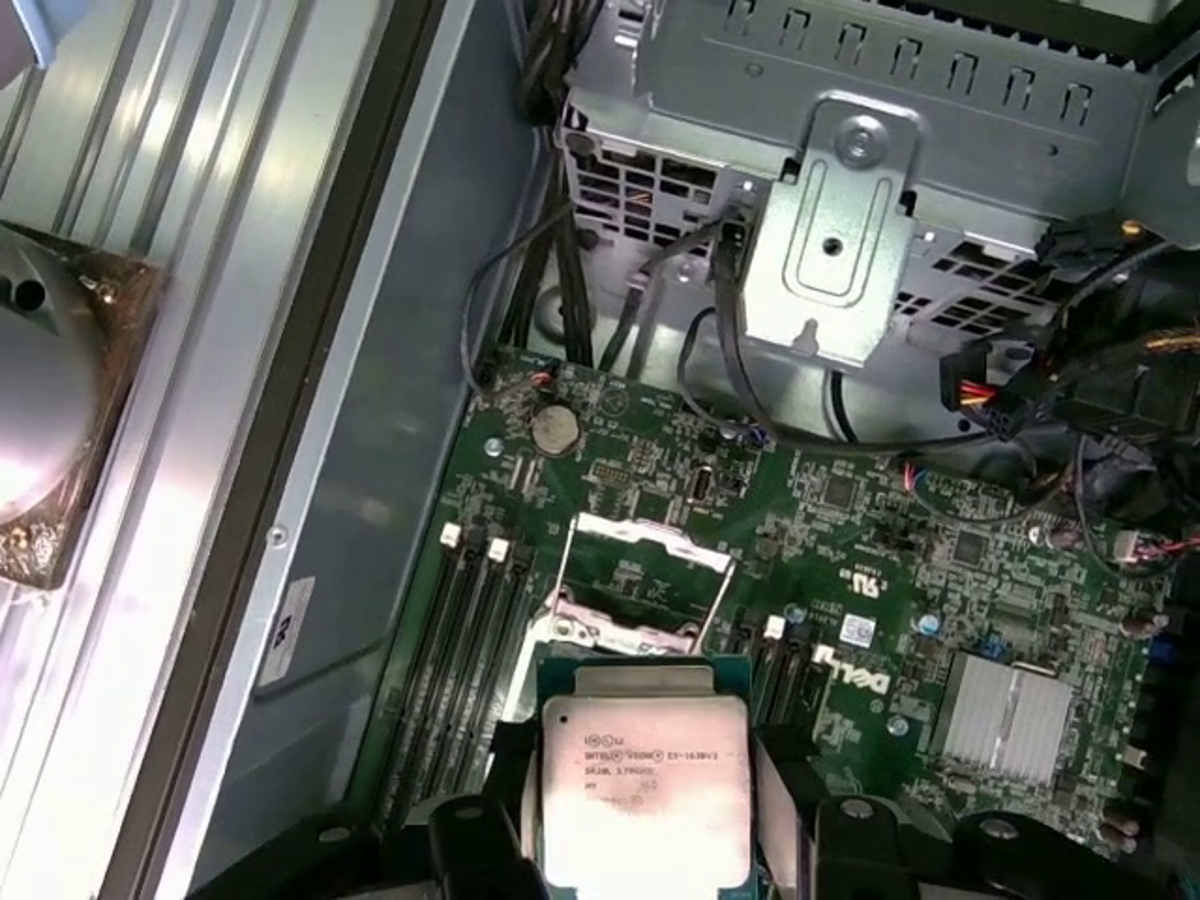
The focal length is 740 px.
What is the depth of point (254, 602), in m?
0.168
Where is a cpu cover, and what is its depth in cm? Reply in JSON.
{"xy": [642, 572], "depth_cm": 31.3}
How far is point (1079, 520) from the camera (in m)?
0.306
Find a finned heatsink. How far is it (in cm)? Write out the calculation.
Position in the image: (1013, 713)
Opposite edges: (942, 706), (1062, 735)
Apparent size = √((1062 − 942)² + (735 − 706)²) = 123 px
Physical size ≈ 4.8 cm
Distance from the camera = focal length × physical size / apparent size = 740 × 4.8 / 123 = 28.9 cm
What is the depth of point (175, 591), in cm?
34.5
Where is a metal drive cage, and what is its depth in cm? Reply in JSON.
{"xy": [844, 188], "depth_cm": 24.0}
